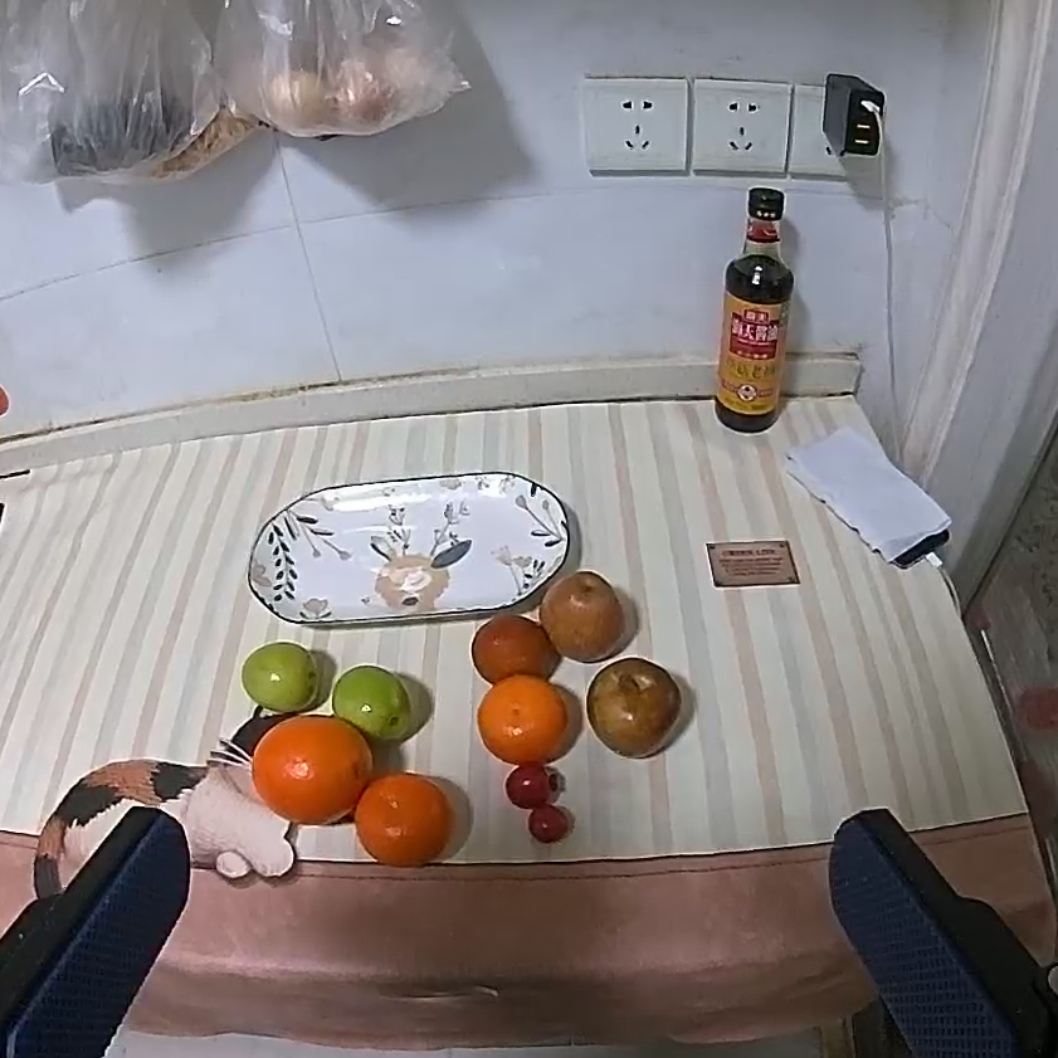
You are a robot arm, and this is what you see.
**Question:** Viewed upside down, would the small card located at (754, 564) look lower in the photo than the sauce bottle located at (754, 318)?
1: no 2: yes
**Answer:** 1

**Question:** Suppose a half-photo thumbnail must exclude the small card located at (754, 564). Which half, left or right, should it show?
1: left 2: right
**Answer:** 1

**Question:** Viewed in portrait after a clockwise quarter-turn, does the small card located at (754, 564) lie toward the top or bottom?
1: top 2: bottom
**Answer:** 2

